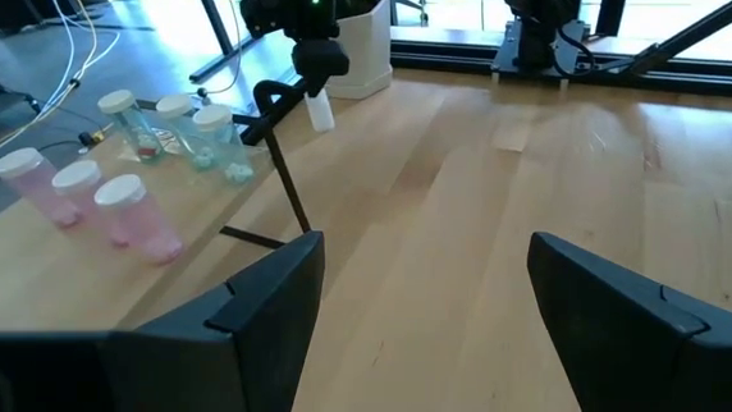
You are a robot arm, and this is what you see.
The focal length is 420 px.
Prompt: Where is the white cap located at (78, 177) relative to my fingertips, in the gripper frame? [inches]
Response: left 8.2, down 1.2, forward 6.0

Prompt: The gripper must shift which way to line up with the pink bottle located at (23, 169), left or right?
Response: left

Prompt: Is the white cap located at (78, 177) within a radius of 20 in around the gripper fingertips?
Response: yes

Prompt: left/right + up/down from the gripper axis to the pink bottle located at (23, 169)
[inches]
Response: left 10.5, down 1.3

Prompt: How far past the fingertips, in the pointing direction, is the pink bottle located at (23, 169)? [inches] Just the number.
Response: 7.0

